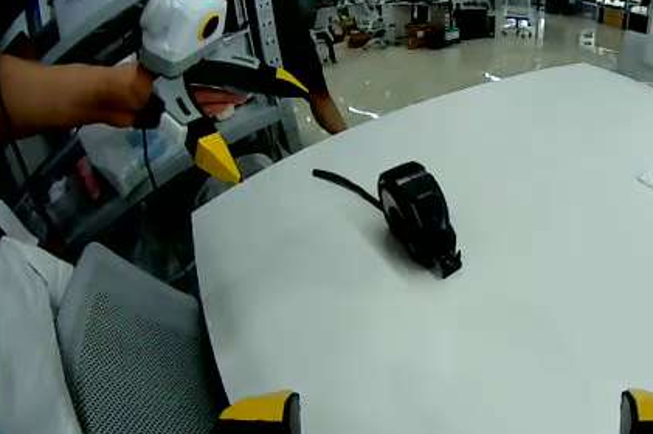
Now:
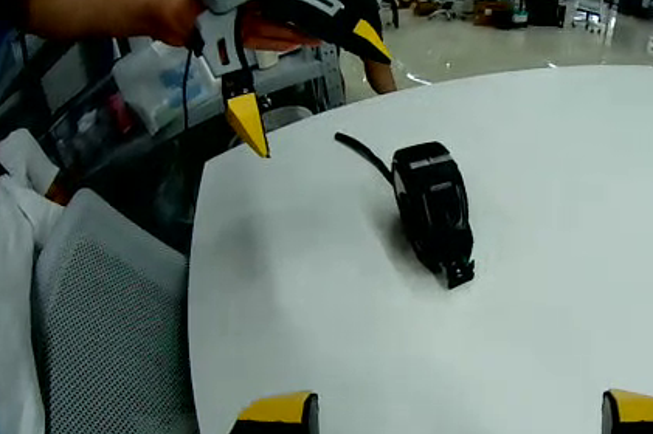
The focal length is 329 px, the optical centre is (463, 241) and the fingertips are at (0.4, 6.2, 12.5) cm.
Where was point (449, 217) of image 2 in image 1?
[436, 219]
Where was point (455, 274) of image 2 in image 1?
[447, 265]
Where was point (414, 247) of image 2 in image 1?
[409, 249]
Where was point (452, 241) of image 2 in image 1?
[440, 239]
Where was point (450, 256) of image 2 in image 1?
[440, 251]
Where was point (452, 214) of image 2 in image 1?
[438, 216]
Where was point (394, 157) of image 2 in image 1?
[380, 178]
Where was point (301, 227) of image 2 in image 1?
[297, 252]
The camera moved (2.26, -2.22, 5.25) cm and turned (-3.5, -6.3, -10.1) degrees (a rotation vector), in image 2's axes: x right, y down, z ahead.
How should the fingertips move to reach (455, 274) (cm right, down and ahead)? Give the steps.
Match in image 1: (447, 265)
Lens distortion: small
Corrected for the turn = (447, 265) rotated by (3.5, 6.3, 10.1) degrees = (481, 245)
Parallax in y = 245 - 274 = -29 px
Pixels from centre = 245 - 241 = 4 px
Depth = (focal length × move down - pixels from centre × move ahead) / parallax = (329 × (-2.22) - 4 × 5.25) / (-29) = (-730.38 - 21) / (-29) = -751.38 / (-29) = 25.9 cm
Right of the camera = (x - centre x) × depth / focal length = (455 - 463) × 25.9 / 329 = -0.6 cm
Down from the camera = (y - centre y) × depth / focal length = (274 - 241) × 25.9 / 329 = 2.6 cm
From the fingertips = (right, down, depth) - fingertips = (-0.6, 2.6, 25.9) - (0.4, 6.2, 12.5) = (-1.0, -3.6, 13.4) cm
Would closing now pinch that exact spot? no
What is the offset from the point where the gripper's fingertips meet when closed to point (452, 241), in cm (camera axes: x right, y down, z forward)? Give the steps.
Match in image 1: (440, 239)
Lens distortion: small
Corrected for the turn = (440, 239) rotated by (3.5, 6.3, 10.1) degrees = (479, 218)
Parallax in x = 479 - 452 = 27 px
Pixels from centre = 479 - 463 = 16 px
Depth = (focal length × move right - pixels from centre × move ahead) / parallax = (329 × 2.26 - 16 × 5.25) / 27 = (743.54 - 84) / 27 = 659.54 / 27 = 24.4 cm
Right of the camera = (x - centre x) × depth / focal length = (452 - 463) × 24.4 / 329 = -0.8 cm
Down from the camera = (y - centre y) × depth / focal length = (241 - 241) × 24.4 / 329 = 0.0 cm
From the fingertips = (right, down, depth) - fingertips = (-0.8, 0.0, 24.4) - (0.4, 6.2, 12.5) = (-1.2, -6.2, 11.9) cm
Would closing now pinch that exact spot? no
